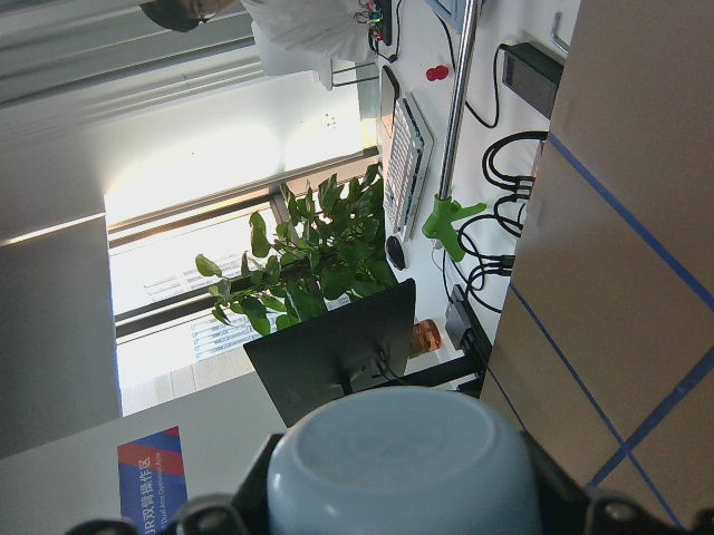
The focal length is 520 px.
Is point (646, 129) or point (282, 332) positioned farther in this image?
point (282, 332)

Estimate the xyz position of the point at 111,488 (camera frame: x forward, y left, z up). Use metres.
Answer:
(2.350, 1.128, -1.006)

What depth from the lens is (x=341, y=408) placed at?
13.8 centimetres

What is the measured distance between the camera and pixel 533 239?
0.589 m

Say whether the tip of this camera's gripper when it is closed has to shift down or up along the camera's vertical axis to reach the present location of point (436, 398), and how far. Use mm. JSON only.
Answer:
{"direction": "up", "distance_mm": 22}

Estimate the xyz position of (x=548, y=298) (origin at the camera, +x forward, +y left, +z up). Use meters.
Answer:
(0.602, -0.219, -0.035)

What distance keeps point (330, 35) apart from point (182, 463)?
199.6 centimetres

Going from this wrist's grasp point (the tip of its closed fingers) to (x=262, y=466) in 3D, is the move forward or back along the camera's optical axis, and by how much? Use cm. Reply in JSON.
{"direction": "back", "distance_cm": 3.0}

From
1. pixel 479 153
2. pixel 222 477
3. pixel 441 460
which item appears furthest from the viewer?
pixel 222 477

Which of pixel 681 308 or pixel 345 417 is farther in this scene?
pixel 681 308

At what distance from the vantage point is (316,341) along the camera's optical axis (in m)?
0.925

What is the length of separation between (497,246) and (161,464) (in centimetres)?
215.4

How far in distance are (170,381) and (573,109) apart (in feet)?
9.588

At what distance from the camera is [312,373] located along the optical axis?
101.7cm

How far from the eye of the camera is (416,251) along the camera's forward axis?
1.327 metres

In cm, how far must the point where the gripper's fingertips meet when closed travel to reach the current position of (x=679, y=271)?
33.4

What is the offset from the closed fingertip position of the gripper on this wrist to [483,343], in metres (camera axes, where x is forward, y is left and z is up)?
(0.870, -0.235, -0.094)

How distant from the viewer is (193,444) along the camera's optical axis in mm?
2465

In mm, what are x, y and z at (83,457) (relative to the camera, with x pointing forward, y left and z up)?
(2455, 1311, -903)

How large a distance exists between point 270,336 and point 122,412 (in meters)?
2.222

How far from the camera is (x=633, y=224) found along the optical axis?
0.428 metres

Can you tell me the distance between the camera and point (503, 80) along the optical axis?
0.629m

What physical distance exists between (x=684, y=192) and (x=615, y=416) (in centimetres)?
27.8

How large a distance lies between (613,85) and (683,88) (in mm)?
65

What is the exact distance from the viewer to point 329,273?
2993 millimetres

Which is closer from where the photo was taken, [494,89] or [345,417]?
[345,417]

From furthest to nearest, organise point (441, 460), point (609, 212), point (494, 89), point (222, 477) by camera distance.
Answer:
1. point (222, 477)
2. point (494, 89)
3. point (609, 212)
4. point (441, 460)
